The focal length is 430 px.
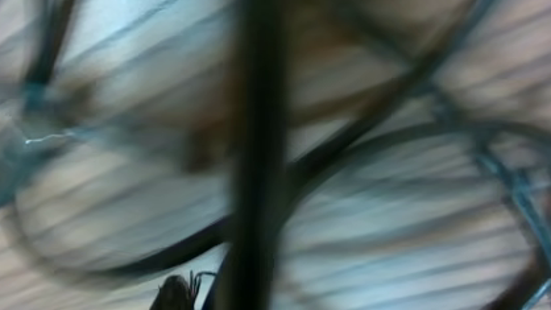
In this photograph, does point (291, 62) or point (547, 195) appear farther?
point (547, 195)

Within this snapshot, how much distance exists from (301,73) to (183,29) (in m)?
0.03

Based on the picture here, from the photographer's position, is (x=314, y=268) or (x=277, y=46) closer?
(x=277, y=46)

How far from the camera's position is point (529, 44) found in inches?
4.24

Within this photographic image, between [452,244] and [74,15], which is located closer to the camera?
[74,15]

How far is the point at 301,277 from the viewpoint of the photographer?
13.3 cm

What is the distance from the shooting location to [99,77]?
103mm

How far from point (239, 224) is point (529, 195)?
0.260 ft

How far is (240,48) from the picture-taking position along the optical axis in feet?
0.34

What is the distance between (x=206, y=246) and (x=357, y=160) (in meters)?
0.05

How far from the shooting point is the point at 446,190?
123 millimetres

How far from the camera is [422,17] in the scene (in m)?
0.10

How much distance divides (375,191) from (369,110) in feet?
0.08

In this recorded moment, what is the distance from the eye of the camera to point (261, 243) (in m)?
0.13

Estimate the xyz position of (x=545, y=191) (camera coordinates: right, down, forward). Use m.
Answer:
(0.072, 0.010, 0.125)

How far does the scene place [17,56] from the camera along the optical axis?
9.9 centimetres

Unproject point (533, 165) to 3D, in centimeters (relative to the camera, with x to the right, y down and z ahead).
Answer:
(6.7, 0.3, 12.2)

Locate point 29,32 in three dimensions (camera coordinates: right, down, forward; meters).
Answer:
(-0.060, -0.030, 0.097)

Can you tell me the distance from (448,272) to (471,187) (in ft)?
0.09

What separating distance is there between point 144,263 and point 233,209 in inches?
1.33

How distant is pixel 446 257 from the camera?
0.436 ft
